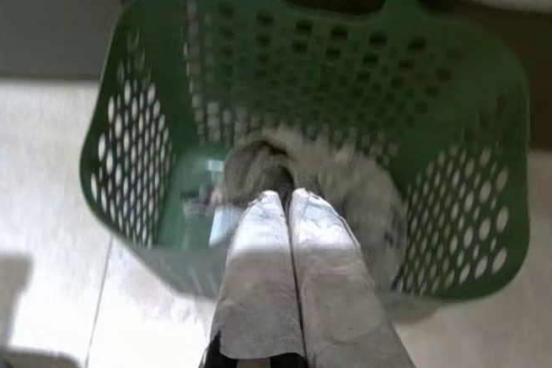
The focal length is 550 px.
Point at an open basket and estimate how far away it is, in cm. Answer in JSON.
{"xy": [458, 93], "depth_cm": 57.9}
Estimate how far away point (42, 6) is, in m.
0.663
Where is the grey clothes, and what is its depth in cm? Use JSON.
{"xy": [356, 177], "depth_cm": 67.6}
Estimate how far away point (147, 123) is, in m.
0.602
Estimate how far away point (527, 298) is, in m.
0.754
